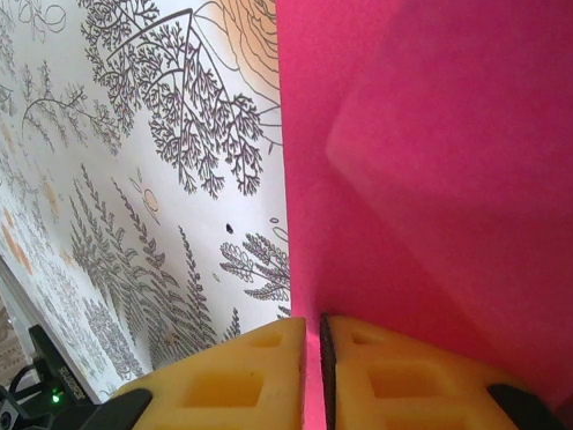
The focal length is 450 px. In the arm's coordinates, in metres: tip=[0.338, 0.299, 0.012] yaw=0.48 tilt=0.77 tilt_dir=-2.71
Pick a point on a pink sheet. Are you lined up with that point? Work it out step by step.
Pink sheet: at (477, 53)
Spot straight below the gripper: (325, 330)
Error right in the image ≈ 0.026 m
Error up in the image ≈ 0.060 m
Image right, in the arm's axes = (cos(yaw), sin(yaw)) = (cos(0.48), sin(0.48)) = (0.887, 0.462)
Image up, in the arm's axes = (-sin(yaw), cos(yaw)) = (-0.462, 0.887)
Move = error right × image right + error up × image up = 0.026 × (0.887, 0.462) + 0.060 × (-0.462, 0.887) = (-0.005, 0.065) m
New position = tip + move = (0.338, 0.299) + (-0.005, 0.065) = (0.333, 0.364) m
Length of the move = √((-0.005)² + 0.065²) = 0.065 m
Lined up (within 0.02 m)? 0.065 ≥ 0.02, so no
